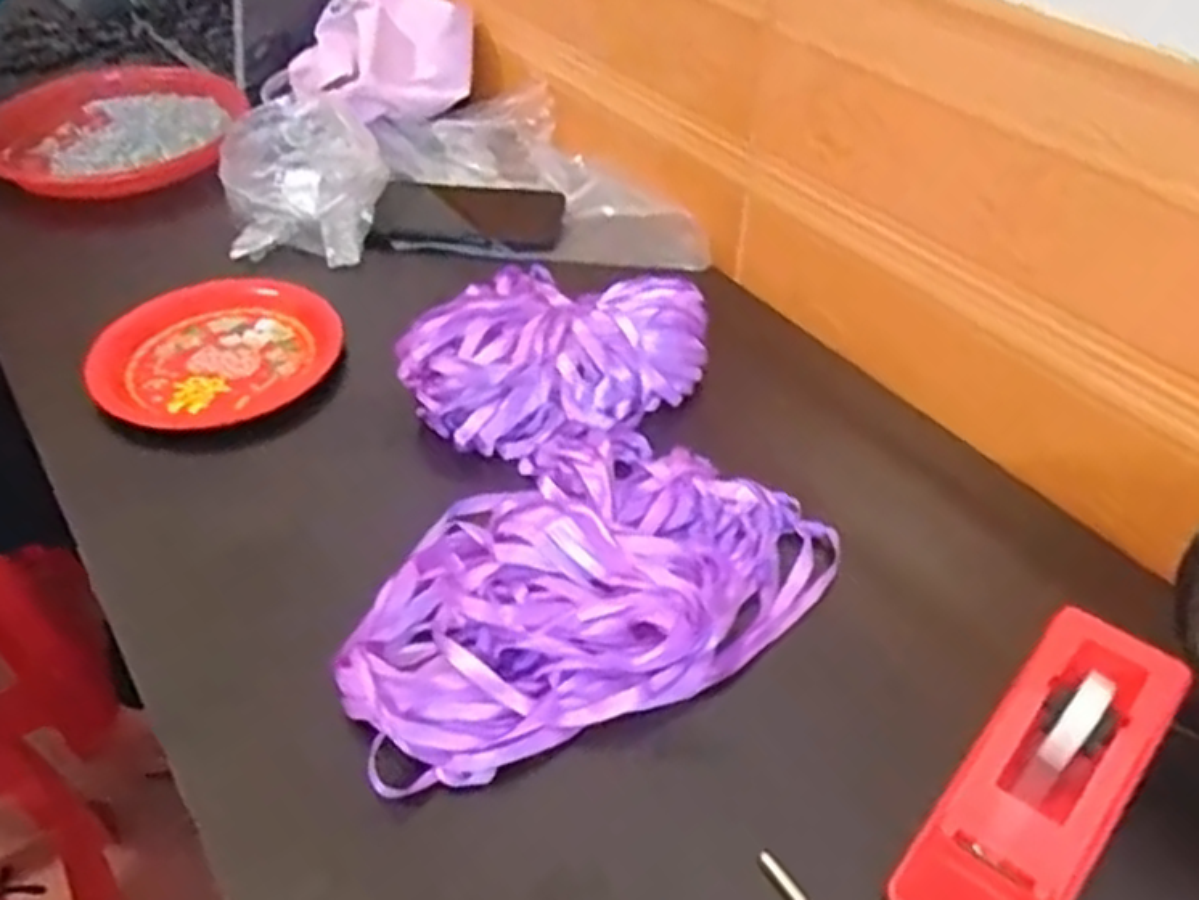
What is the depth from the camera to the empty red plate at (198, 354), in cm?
72.6
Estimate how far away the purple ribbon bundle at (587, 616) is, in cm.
54.3
